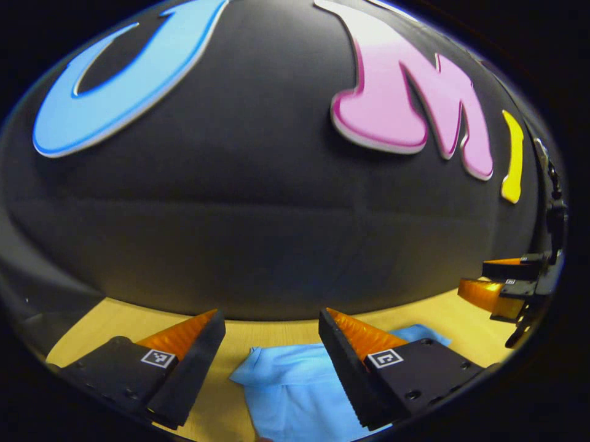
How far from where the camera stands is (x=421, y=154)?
0.167 m

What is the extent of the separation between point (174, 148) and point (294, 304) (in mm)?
244

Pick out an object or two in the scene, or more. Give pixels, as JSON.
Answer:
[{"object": "blue shirt", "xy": [298, 387]}]

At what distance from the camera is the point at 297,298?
0.774ft

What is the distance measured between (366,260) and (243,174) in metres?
0.168

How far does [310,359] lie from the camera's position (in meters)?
0.215

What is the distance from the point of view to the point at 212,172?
0.141 meters

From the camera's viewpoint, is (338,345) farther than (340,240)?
No

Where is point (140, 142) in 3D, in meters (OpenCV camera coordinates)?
(-0.124, -0.076, 0.113)

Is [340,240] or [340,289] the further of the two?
[340,289]

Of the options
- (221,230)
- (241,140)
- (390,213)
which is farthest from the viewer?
(390,213)

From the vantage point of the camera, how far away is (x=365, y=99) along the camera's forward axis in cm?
13.4

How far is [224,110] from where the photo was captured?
122mm

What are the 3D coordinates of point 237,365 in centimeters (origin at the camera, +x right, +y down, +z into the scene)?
(-7.4, 22.8, 19.5)

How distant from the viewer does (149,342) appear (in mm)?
63

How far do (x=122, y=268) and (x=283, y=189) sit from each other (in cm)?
23.1

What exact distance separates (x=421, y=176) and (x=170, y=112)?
247 millimetres

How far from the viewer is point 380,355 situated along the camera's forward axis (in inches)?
2.44
